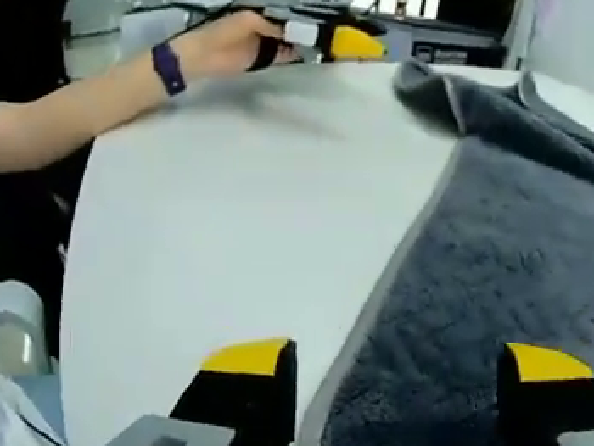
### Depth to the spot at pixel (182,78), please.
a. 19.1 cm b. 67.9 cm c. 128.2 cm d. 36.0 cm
d. 36.0 cm

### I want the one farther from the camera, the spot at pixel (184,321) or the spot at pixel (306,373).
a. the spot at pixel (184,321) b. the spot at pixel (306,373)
a. the spot at pixel (184,321)

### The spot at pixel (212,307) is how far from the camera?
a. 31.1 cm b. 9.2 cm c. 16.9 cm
c. 16.9 cm

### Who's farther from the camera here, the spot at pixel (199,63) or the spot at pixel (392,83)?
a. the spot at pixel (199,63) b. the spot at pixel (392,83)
b. the spot at pixel (392,83)

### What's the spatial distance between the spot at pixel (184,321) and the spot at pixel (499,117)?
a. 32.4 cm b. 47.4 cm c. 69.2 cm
a. 32.4 cm

